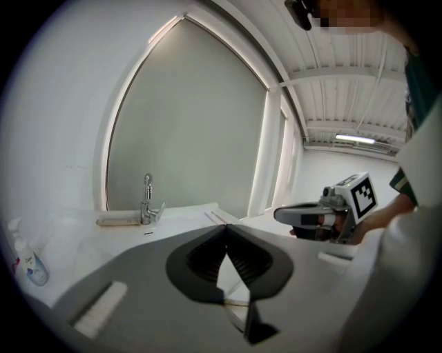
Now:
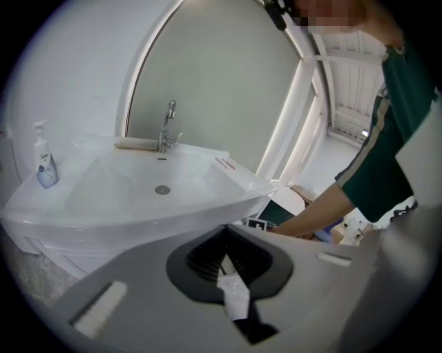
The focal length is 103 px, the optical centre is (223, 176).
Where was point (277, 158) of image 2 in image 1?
[266, 189]
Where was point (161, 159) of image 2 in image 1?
[147, 234]
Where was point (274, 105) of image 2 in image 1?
[251, 140]
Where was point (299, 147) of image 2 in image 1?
[283, 170]
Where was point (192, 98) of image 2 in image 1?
[170, 155]
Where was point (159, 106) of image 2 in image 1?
[137, 169]
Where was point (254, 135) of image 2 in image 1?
[239, 174]
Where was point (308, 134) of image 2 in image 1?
[288, 155]
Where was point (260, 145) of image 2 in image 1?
[246, 181]
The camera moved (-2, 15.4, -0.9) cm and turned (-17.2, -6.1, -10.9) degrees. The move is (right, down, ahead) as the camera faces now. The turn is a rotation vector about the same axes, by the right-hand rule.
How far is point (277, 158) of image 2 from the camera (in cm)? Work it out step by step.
In image 1: (266, 189)
Lens distortion: too large to triangulate
Estimated depth ≈ 136.7 cm
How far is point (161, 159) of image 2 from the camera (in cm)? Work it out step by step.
In image 1: (147, 234)
Lens distortion: too large to triangulate
Estimated depth ≈ 46.5 cm
